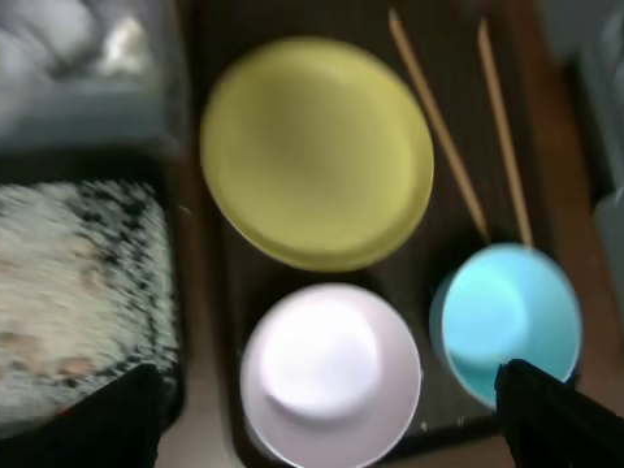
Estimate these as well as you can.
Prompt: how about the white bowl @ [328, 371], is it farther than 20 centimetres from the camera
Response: yes

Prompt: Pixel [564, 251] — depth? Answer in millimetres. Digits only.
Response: 384

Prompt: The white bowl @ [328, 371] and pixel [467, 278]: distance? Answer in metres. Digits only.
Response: 0.140

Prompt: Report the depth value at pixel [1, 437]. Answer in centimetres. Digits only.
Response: 27.5

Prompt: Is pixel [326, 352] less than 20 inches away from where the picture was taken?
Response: yes

